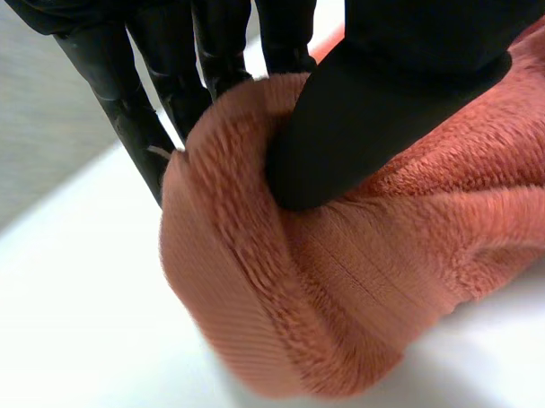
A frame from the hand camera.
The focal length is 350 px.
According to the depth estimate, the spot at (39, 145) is 51.3cm from the camera.
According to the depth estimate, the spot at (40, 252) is 35.2cm from the camera.
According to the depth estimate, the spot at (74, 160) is 54.1cm from the camera.
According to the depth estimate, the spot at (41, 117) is 50.3cm from the camera.
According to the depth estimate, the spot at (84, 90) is 52.0cm from the camera.
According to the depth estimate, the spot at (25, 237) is 41.5cm from the camera.
